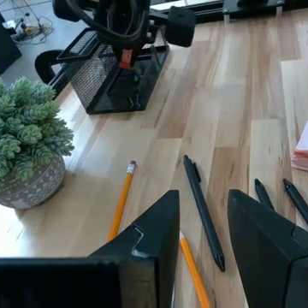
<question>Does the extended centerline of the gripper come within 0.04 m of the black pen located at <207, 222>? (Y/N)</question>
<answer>N</answer>
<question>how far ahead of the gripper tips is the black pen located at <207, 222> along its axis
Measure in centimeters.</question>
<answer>Around 13.5 cm</answer>
